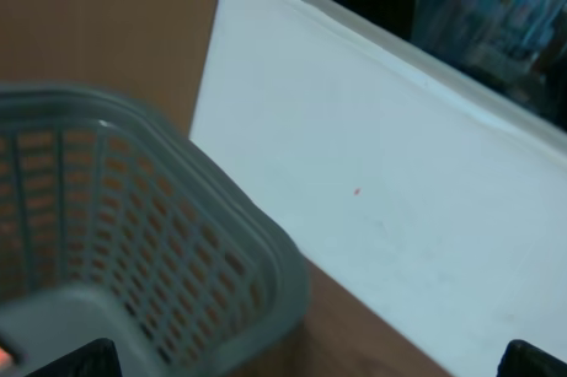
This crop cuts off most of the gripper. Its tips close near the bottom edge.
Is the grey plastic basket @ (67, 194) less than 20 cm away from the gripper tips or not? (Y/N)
N

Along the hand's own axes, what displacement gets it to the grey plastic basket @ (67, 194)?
left 24.2 cm, down 7.9 cm and forward 30.0 cm

